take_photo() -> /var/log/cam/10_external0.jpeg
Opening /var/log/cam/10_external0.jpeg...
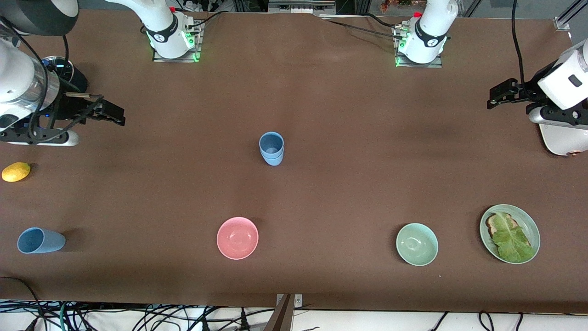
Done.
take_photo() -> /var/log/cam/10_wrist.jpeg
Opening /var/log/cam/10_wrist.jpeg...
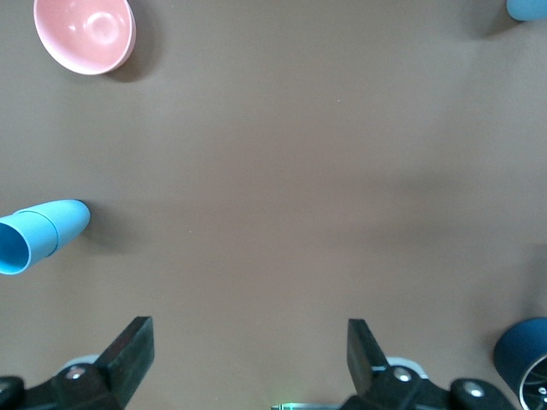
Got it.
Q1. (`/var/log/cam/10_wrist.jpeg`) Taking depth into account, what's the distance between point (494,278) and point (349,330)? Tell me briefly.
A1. ~59.3cm

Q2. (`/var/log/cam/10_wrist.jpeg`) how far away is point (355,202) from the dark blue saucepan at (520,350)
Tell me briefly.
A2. I'd say 39.3cm.

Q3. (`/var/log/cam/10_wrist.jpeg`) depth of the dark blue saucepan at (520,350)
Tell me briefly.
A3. Its depth is about 57.6cm.

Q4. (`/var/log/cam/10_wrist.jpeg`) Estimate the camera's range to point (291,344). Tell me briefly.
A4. Roughly 65.3cm from the viewpoint.

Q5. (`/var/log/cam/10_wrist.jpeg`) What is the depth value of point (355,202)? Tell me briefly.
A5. Approximately 57.0cm.

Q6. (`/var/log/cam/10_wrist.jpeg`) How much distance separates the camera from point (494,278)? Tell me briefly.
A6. It's about 60.1cm away.

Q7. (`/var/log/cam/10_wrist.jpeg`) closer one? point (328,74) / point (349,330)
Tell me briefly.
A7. The closer one is point (349,330).

